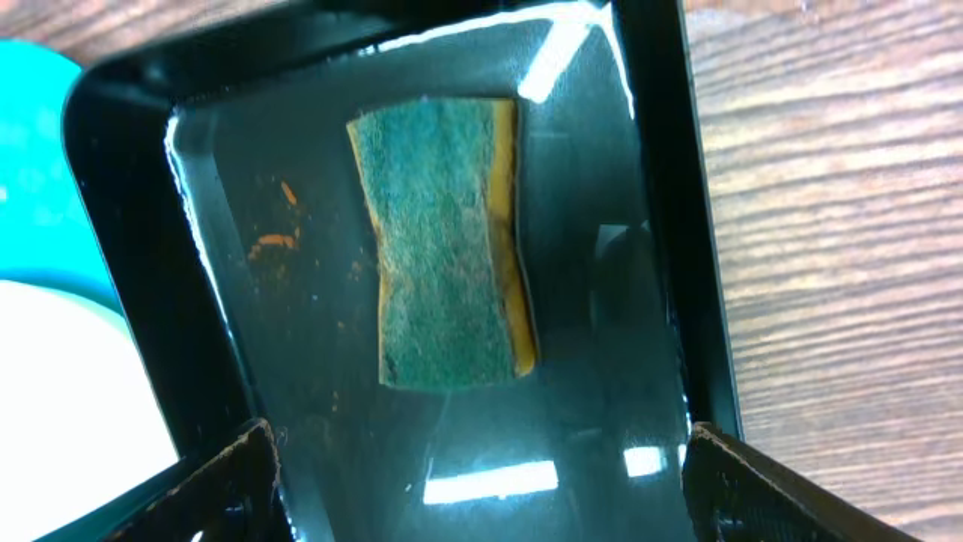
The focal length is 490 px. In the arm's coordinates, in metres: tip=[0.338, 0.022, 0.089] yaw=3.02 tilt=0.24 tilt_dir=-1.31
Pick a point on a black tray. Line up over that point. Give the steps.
Black tray: at (602, 226)
Going straight down, the gripper lands at: (496, 333)
Offset right in the picture: about 0.036 m
Offset up in the picture: about 0.033 m
Picture right, in the arm's axes = (cos(yaw), sin(yaw)) = (cos(3.02), sin(3.02)) = (-0.993, 0.121)
Picture up, in the arm's axes = (-sin(yaw), cos(yaw)) = (-0.121, -0.993)
Move = offset right * picture right + offset up * picture up = 0.036 * (-0.993, 0.121) + 0.033 * (-0.121, -0.993) = (-0.040, -0.028) m
New position = tip + move = (0.338, 0.022) + (-0.040, -0.028) = (0.298, -0.006) m
Distance to move = sqrt((-0.040)^2 + (-0.028)^2) = 0.049 m
Lined up to begin with (within 0.02 m)? 0.049 >= 0.02, so no
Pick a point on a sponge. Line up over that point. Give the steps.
Sponge: at (447, 240)
Going straight down, the gripper lands at: (496, 333)
Offset right in the picture: about -0.017 m
Offset up in the picture: about 0.030 m
Picture right, in the arm's axes = (cos(yaw), sin(yaw)) = (cos(3.02), sin(3.02)) = (-0.993, 0.121)
Picture up, in the arm's axes = (-sin(yaw), cos(yaw)) = (-0.121, -0.993)
Move = offset right * picture right + offset up * picture up = -0.017 * (-0.993, 0.121) + 0.030 * (-0.121, -0.993) = (0.013, -0.032) m
New position = tip + move = (0.338, 0.022) + (0.013, -0.032) = (0.351, -0.010) m
Distance to move = sqrt(0.013^2 + (-0.032)^2) = 0.035 m
Lined up to begin with (within 0.02 m)? 0.035 >= 0.02, so no
